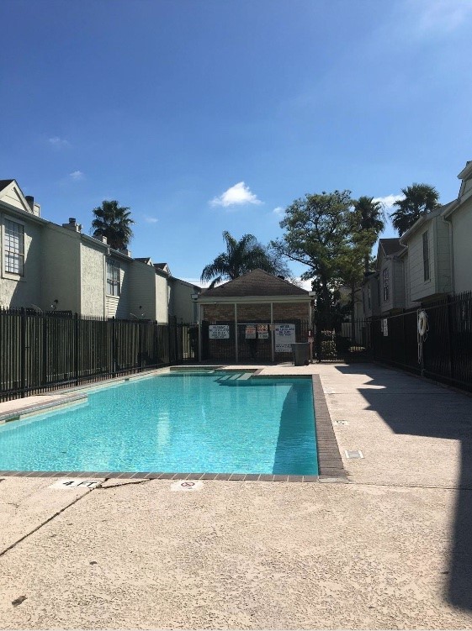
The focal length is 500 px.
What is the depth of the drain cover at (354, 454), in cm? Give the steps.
Edge pixels: (345, 454), (363, 454)
Real size: about 19.8 cm
Size in pixels = 363 - 345 = 18 px
Distance from the camera = focal length * real size / size in pixels = 500 * 19.8 / 18 = 550.0 cm
